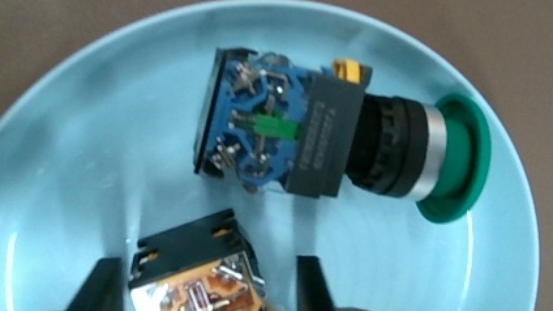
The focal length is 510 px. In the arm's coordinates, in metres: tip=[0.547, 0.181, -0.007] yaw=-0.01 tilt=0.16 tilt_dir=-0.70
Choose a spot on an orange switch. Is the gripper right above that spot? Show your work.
Orange switch: pixel (209, 310)
Where the gripper would land: (209, 282)
Error right in the image ≈ -0.002 m
Error up in the image ≈ 0.010 m (as if seen from straight overhead; perspective puts the point's pixel below the landing spot)
Image right, in the arm's axes = (cos(yaw), sin(yaw)) = (cos(-0.01), sin(-0.01)) = (1.000, -0.010)
Image up, in the arm's axes = (-sin(yaw), cos(yaw)) = (0.010, 1.000)
Move = error right * image right + error up * image up = -0.002 * (1.000, -0.010) + 0.010 * (0.010, 1.000) = (-0.002, 0.010) m
Goal = tip + move = (0.547, 0.181) + (-0.002, 0.010) = (0.545, 0.191) m
Length of the move = sqrt((-0.002)^2 + 0.010^2) = 0.010 m
Lined up (within 0.02 m)? 0.010 < 0.02, so yes
